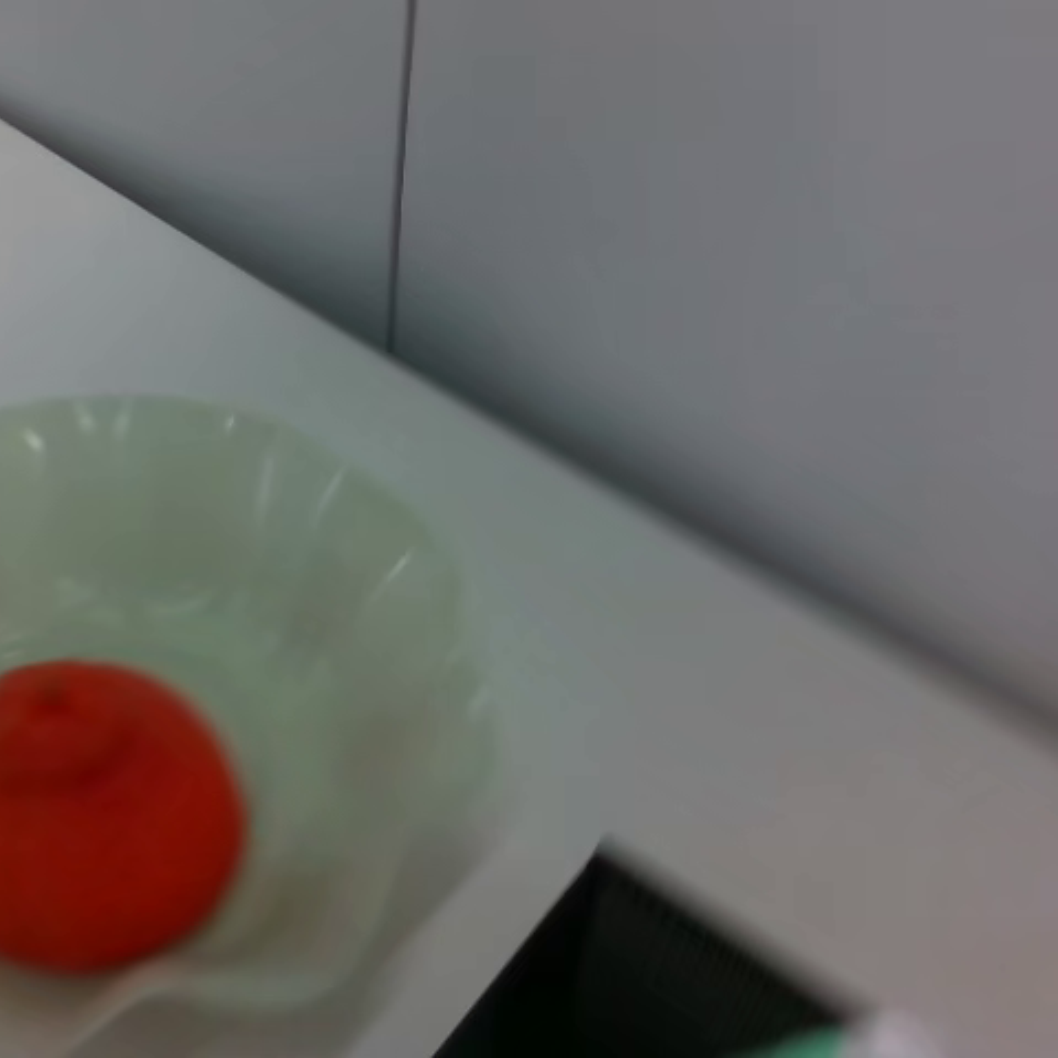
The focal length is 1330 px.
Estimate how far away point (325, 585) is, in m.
0.417
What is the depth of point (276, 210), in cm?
57.2
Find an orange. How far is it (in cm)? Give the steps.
Pixel: (82, 818)
Edges: (51, 971), (116, 667)
Apparent size = sqrt((116 - 51)**2 + (971 - 667)**2) = 311 px
True size ~ 7.8 cm
Distance = focal length * true size / apparent size = 1330 * 7.8 / 311 = 33.4 cm
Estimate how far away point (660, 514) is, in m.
0.486
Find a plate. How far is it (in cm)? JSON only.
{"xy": [311, 554], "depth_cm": 42.2}
